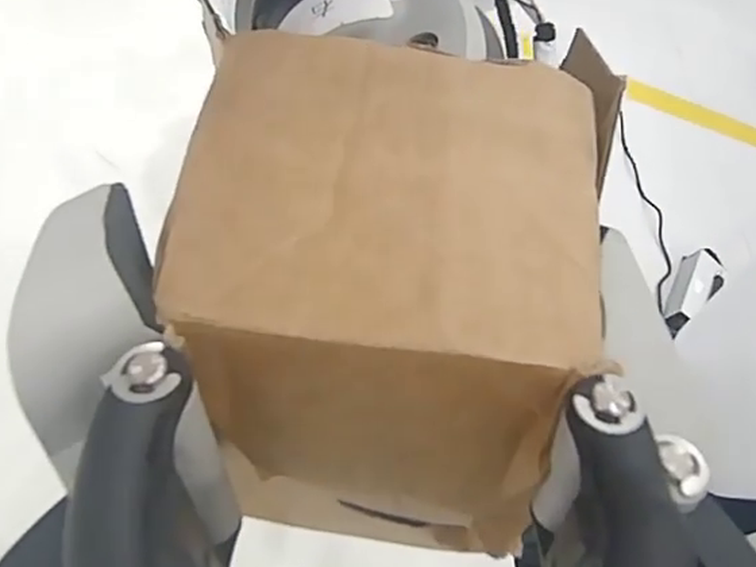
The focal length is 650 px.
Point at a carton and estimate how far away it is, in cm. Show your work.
Position in the image: (381, 243)
Opposite edges: (158, 260), (601, 322)
Span in the image = sqrt((601 - 158)**2 + (322 - 260)**2) = 447 px
Physical span ~ 7.0 cm
Distance = focal length * physical span / span in the image = 650 * 7.0 / 447 = 10.2 cm
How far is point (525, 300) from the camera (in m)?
0.102
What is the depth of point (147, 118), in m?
0.473
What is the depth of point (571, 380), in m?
0.097
